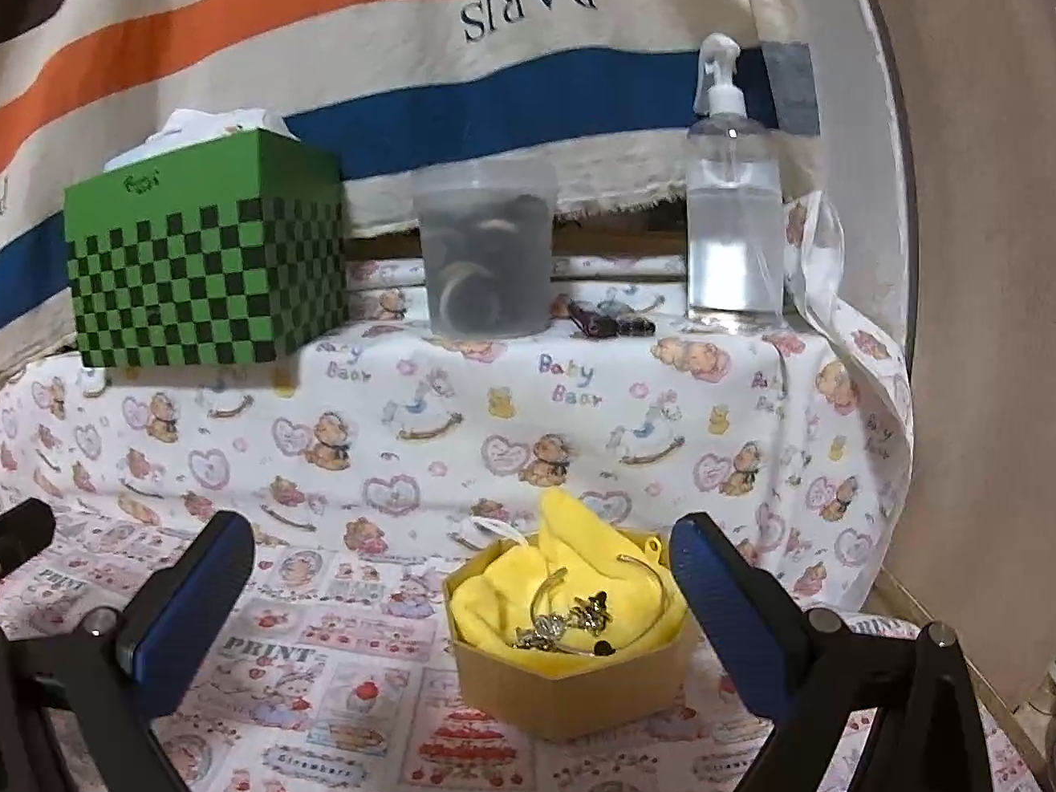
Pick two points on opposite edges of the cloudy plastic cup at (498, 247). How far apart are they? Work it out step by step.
Real span ≈ 8.0 cm
Edge pixels: (422, 253), (552, 243)
Span in pixels = √((552 - 422)² + (253 - 243)²) = 130 px
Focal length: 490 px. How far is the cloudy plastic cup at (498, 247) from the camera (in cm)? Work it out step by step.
Distance = focal length · real span / span in pixels = 490 · 8.0 / 130 = 30.2 cm
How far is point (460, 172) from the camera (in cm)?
26.2
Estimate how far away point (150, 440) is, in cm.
30.6
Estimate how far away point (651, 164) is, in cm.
30.4
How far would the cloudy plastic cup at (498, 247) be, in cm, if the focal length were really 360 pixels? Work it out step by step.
Distance = focal length · real span / span in pixels = 360 · 8.0 / 130 = 22.2 cm
